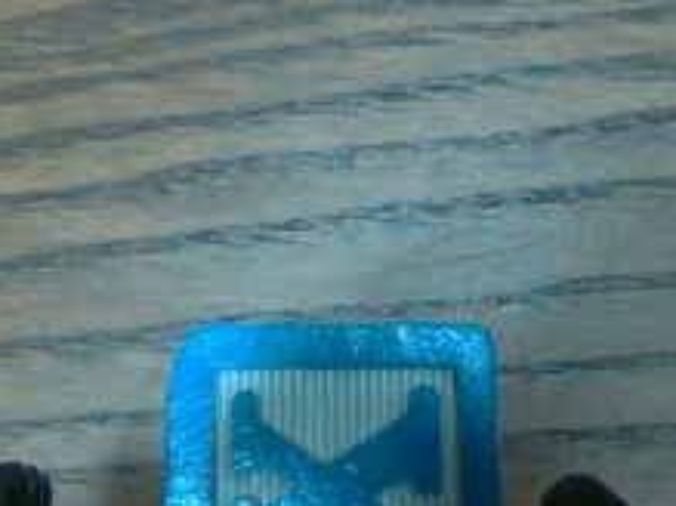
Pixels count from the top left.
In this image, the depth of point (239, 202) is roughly 129 millimetres.
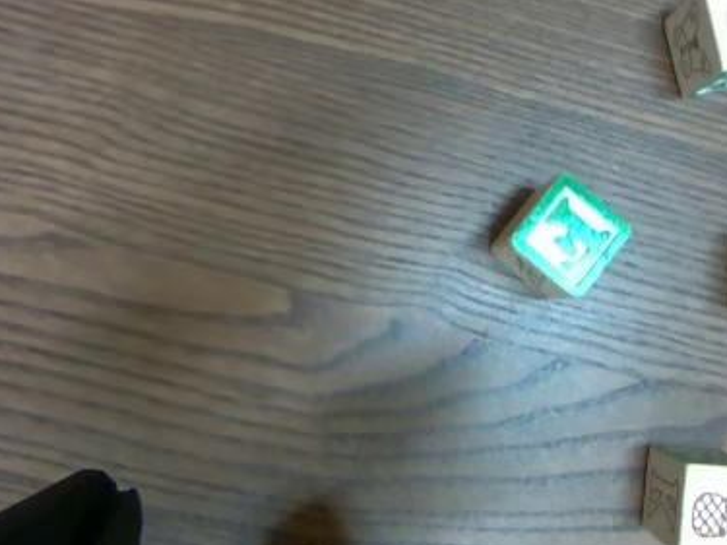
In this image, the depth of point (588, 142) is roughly 230 millimetres.
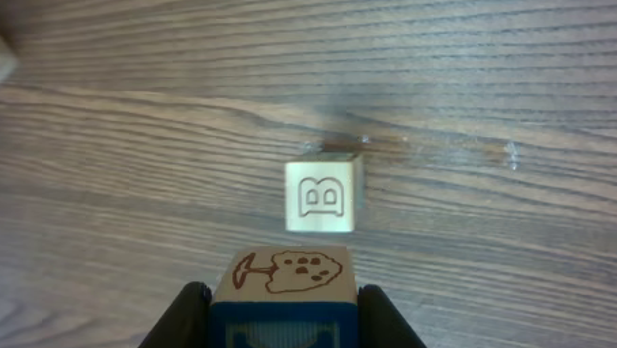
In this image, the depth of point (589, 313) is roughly 265 millimetres.
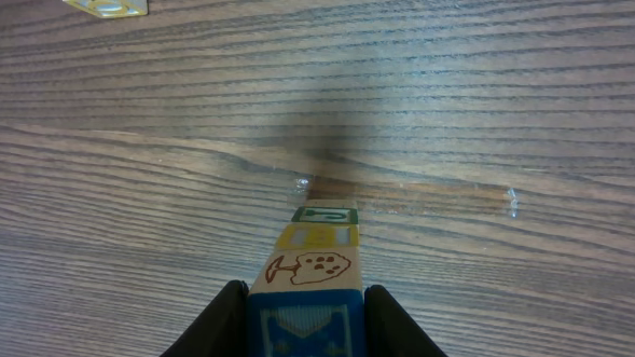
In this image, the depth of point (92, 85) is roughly 212 millimetres.
